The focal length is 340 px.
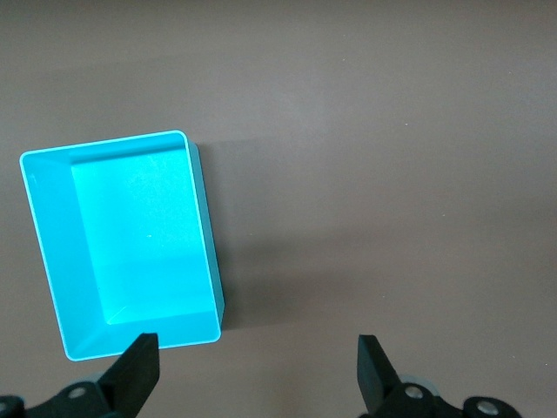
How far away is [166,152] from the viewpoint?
57.1 centimetres

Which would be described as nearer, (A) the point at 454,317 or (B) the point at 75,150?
(B) the point at 75,150

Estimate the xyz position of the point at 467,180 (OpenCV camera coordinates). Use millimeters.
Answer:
(326, -56, 585)

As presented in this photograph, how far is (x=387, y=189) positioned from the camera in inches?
23.03

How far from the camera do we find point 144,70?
0.552 meters

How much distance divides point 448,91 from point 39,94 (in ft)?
2.238

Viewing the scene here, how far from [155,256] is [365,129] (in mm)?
428

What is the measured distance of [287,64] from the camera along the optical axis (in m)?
0.553

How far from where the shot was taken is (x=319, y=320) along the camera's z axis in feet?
2.029

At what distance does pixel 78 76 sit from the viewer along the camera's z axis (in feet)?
1.808

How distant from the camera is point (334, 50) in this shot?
55.1cm

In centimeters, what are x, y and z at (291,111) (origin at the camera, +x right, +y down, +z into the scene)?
(1.8, -16.9, 56.4)

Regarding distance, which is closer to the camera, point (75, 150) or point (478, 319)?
point (75, 150)

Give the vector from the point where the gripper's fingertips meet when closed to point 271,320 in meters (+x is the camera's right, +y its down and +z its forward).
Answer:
(-0.008, 0.134, 0.453)

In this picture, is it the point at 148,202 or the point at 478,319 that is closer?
the point at 148,202

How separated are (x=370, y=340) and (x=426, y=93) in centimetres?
53.3

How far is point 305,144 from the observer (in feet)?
1.878

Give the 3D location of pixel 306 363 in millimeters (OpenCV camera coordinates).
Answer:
(48, 283, 630)

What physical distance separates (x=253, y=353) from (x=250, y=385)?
66 millimetres

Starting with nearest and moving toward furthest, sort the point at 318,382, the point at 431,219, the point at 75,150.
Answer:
1. the point at 75,150
2. the point at 431,219
3. the point at 318,382

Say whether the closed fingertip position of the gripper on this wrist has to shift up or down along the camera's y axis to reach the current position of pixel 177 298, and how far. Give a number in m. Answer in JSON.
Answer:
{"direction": "down", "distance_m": 0.092}

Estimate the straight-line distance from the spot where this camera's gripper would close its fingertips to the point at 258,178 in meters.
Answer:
0.433

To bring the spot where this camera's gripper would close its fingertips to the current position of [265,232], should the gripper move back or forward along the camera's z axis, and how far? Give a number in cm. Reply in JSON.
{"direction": "forward", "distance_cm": 42.9}

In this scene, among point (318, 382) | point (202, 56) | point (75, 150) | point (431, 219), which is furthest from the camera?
point (318, 382)

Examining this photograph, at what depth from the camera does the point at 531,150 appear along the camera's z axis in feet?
1.899

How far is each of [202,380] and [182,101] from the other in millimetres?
508

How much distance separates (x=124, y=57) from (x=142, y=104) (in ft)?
0.263
